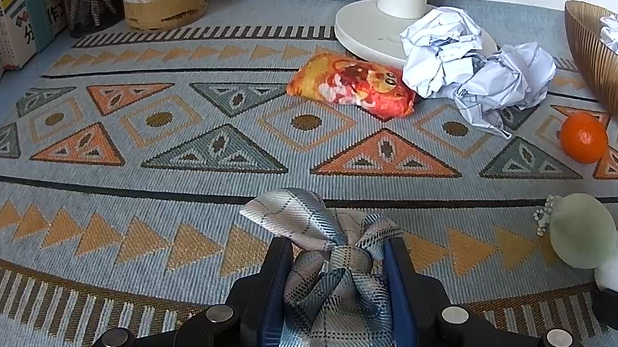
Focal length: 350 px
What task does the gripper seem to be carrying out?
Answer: Picking up a plaid fabric item
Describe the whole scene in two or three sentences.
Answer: A gripper holds a knotted piece of plaid fabric above a table covered with a blue-grey patterned cloth. Further back are a bright orange-red packet, crumpled white paper and a round white base. On the right are a small orange round object, a pale green rounded object and part of a ribbed golden-brown container.
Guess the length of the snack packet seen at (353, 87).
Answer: It's about 79 millimeters long.
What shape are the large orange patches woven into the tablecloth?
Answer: Triangles
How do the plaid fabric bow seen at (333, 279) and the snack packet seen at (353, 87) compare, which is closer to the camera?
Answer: Going with the plaid fabric bow.
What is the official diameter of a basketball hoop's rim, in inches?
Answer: 18 inches
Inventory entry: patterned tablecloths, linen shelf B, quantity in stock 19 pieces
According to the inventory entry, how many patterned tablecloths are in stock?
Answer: There are 19 pieces in stock.
